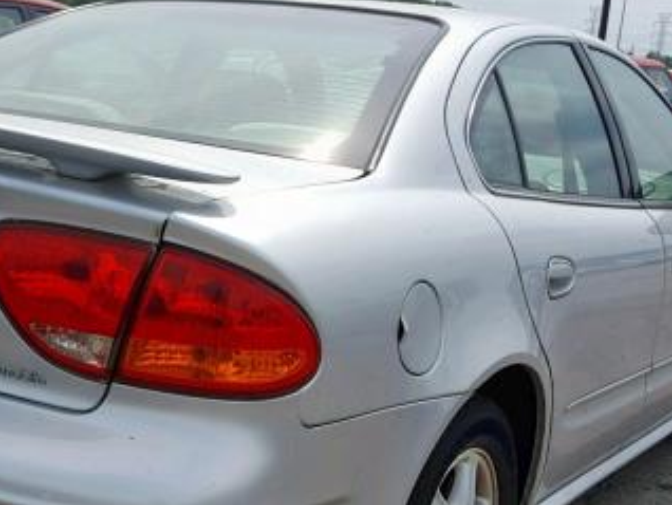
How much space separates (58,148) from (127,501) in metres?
0.60

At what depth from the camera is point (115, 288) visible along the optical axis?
2122mm

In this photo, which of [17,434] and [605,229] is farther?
[605,229]

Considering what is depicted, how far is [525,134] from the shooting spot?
3280mm

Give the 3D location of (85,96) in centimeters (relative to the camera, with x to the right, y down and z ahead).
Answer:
(-60, -37, 303)

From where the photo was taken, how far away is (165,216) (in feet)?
6.96

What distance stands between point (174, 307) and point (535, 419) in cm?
126

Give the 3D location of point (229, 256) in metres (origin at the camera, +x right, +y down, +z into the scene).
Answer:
(-0.18, 0.01, 2.11)

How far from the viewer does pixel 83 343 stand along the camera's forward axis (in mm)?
2127

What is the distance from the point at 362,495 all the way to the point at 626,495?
232cm

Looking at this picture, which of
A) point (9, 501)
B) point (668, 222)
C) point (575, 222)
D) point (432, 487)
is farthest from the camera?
point (668, 222)

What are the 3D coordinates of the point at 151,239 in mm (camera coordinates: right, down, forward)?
(-308, -21, 2120)

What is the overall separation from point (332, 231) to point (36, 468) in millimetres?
676

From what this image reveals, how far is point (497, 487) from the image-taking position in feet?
9.60

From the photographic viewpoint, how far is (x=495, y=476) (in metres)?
2.91

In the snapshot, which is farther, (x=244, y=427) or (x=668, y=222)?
(x=668, y=222)

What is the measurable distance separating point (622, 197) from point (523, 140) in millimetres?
591

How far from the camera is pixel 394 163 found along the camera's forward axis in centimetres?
268

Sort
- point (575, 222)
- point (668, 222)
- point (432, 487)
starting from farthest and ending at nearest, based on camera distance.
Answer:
point (668, 222), point (575, 222), point (432, 487)

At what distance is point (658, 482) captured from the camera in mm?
4602

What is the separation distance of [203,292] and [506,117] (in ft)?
4.34

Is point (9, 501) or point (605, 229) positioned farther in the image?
point (605, 229)

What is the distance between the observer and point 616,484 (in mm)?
4508
